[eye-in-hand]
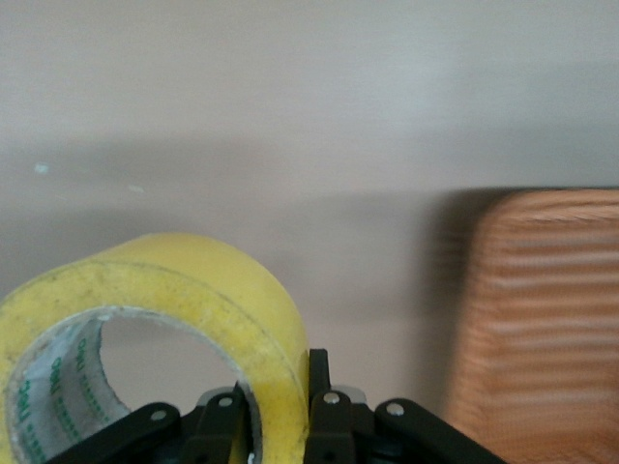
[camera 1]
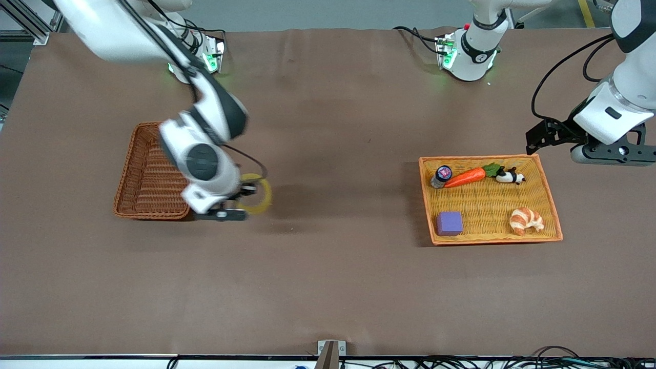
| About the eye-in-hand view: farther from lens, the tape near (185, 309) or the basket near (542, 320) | The basket. |
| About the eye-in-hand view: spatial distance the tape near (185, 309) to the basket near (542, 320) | 34.9 cm. |
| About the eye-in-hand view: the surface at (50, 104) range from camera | 24.7 cm. |
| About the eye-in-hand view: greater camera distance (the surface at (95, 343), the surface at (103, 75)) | The surface at (103, 75). |
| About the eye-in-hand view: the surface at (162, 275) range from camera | 10.3 cm. |
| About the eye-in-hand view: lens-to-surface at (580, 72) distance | 28.8 cm. |
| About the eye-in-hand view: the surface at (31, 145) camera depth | 25.2 cm. |
